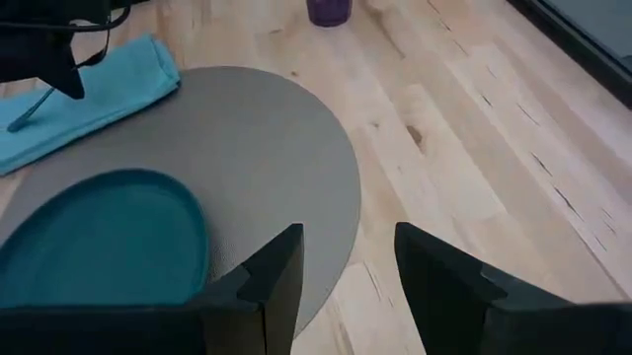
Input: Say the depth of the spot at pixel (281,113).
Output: 37.8 centimeters
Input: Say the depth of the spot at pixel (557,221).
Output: 28.5 centimeters
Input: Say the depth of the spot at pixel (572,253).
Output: 27.0 centimeters
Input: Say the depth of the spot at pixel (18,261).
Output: 28.7 centimeters
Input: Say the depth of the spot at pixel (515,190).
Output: 30.3 centimeters
